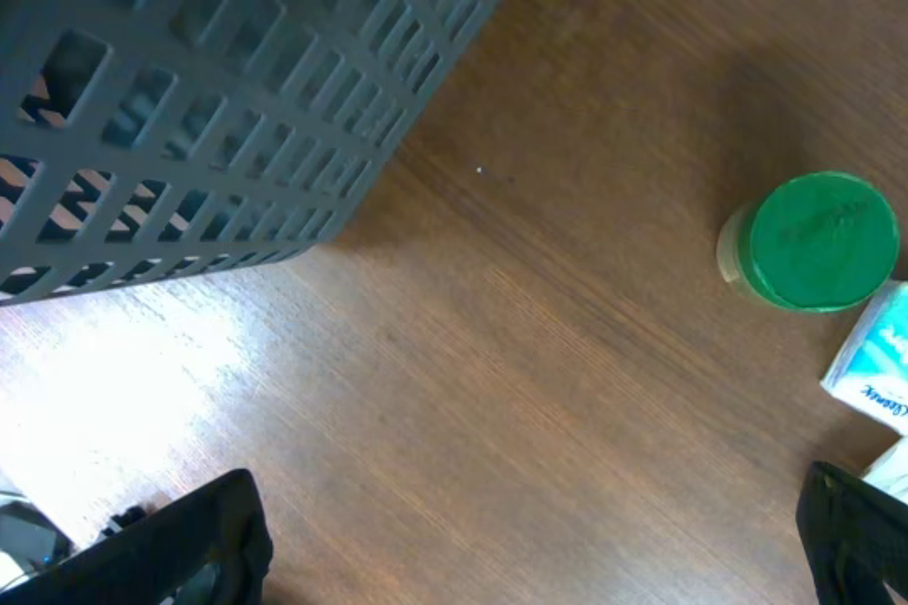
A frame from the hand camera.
To come in line with the gripper, the gray basket at (205, 118) has to travel across the image to the right.
Moving the gray basket at (205, 118) over to the green jar requires a horizontal shift in the frame to the right.
For the gray basket at (205, 118) versus the green jar in the camera frame, the vertical direction is up.
